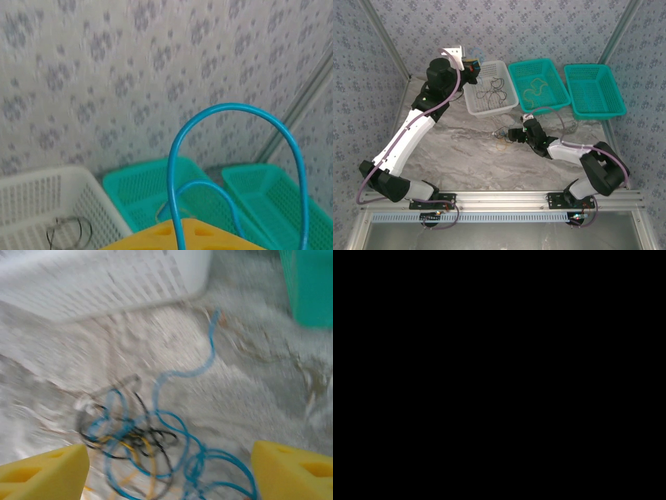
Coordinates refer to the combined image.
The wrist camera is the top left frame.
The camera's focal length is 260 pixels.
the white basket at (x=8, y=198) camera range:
0.47 metres
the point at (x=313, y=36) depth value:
0.64 metres
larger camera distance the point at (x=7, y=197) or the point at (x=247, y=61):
the point at (x=247, y=61)
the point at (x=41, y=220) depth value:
0.52 metres
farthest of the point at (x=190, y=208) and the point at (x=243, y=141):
the point at (x=243, y=141)
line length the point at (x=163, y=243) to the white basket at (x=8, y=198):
0.50 metres
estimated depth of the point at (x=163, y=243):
0.07 metres
